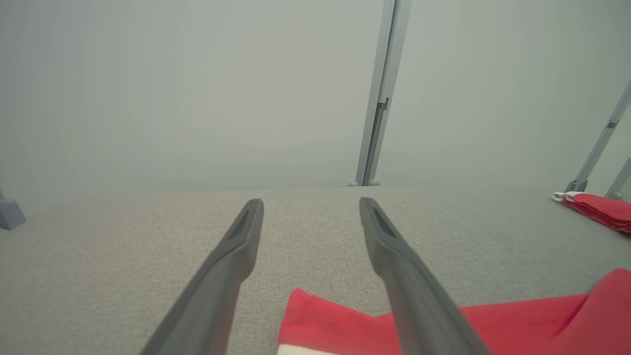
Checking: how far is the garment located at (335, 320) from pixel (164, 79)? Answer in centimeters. 58.9 centimeters.
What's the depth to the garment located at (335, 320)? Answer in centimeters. 19.0 centimeters.
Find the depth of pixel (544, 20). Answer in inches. 25.4 inches.
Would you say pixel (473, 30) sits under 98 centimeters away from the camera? Yes.
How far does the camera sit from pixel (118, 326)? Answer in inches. 7.7 inches.
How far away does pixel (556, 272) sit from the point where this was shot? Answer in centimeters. 27.7 centimeters.
